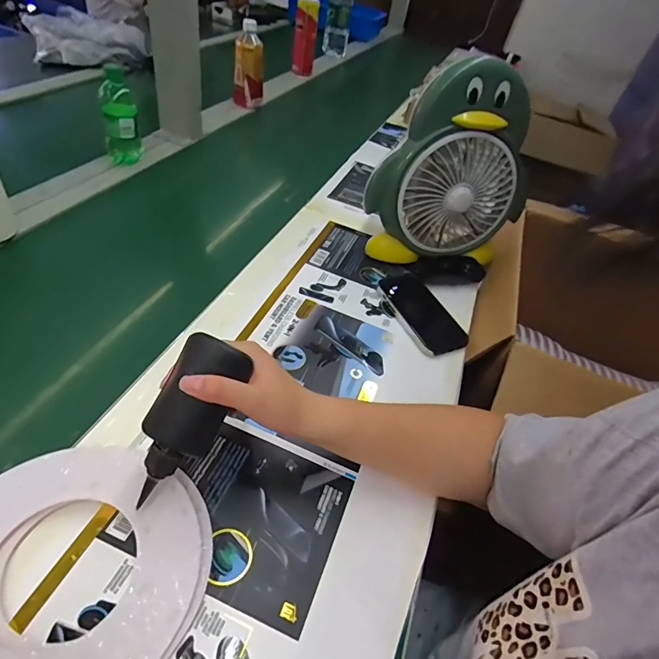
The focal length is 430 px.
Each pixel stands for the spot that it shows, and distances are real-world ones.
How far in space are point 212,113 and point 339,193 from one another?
0.543 m

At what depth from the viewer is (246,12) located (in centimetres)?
184.6

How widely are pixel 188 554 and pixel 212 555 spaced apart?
21 mm

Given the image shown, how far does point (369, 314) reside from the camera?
2.012ft

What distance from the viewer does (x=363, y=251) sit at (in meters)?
0.718

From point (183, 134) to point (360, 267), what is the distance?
539 millimetres

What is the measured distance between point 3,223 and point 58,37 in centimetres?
83.3

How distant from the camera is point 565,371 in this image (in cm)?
51.7

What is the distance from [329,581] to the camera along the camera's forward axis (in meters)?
0.365

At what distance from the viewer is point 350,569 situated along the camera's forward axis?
14.72 inches

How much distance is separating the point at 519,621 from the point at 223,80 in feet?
8.382

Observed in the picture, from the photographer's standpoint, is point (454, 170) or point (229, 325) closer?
point (229, 325)

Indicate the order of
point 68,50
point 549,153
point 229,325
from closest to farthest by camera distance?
point 229,325
point 68,50
point 549,153

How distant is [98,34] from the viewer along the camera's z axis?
1162 millimetres

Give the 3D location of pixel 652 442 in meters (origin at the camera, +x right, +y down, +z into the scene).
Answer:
(0.204, 0.072, 0.270)

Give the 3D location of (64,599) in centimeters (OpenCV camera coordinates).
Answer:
(-20.0, 20.3, 32.1)

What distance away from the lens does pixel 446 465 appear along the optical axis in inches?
15.77

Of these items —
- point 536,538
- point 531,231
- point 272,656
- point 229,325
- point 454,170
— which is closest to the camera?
point 272,656

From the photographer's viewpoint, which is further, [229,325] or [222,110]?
[222,110]

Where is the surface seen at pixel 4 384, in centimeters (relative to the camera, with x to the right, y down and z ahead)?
(-49.2, 8.3, 64.6)

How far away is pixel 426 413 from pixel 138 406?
291 millimetres

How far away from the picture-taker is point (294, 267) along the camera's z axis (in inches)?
25.88
